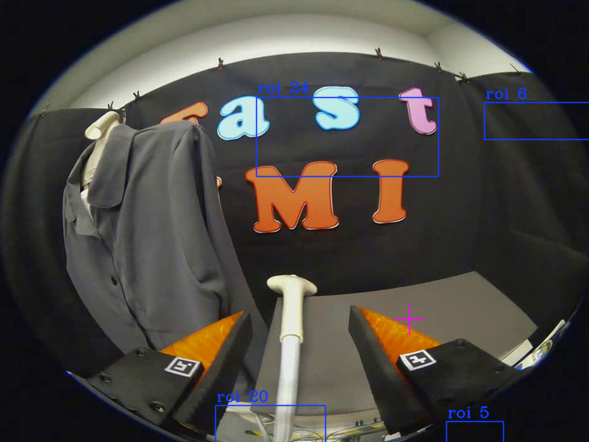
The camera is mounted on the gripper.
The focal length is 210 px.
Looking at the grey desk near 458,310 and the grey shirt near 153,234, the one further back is the grey desk.
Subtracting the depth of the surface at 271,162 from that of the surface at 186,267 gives -25.9 in.
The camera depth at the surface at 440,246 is 38.0 in.
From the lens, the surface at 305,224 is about 38.4 in away.
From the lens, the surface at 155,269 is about 8.9 in away.
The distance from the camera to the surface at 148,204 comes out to 8.5 in.
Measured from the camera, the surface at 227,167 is 35.5 in away.
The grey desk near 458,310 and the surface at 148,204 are 23.8 in apart.
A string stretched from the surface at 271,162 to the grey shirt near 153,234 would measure 29.4 in.
